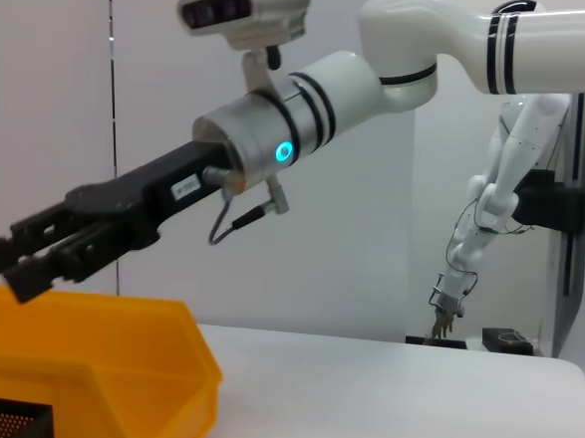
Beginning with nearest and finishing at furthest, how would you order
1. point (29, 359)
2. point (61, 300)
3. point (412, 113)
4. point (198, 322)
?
point (29, 359)
point (61, 300)
point (412, 113)
point (198, 322)

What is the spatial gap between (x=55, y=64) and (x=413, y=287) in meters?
2.00

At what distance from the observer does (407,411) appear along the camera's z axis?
1.924ft

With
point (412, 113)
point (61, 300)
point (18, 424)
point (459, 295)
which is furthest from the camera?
point (459, 295)

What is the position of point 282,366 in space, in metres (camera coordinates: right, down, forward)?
(-0.011, 0.168, 0.689)

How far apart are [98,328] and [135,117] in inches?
15.07

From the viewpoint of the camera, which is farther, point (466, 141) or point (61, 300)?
point (466, 141)

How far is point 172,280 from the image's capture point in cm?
84.5

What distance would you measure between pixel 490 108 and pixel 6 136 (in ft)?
6.48

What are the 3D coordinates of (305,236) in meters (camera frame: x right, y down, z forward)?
(0.017, 0.023, 0.803)

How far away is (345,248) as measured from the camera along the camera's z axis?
2.610 ft

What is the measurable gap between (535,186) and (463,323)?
0.77 meters

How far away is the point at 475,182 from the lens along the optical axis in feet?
7.12

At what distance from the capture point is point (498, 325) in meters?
2.51

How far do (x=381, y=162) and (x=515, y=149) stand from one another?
1.23m

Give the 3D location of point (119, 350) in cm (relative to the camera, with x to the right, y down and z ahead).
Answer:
(-14.7, 11.2, 51.5)

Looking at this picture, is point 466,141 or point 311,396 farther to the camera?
point 466,141

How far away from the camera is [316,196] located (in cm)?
79.2

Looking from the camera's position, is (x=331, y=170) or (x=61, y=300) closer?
(x=61, y=300)

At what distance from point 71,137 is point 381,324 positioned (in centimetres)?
48.6

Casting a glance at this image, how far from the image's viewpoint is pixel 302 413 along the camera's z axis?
1.897 feet

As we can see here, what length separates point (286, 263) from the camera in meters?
0.81

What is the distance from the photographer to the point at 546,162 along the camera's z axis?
2086mm
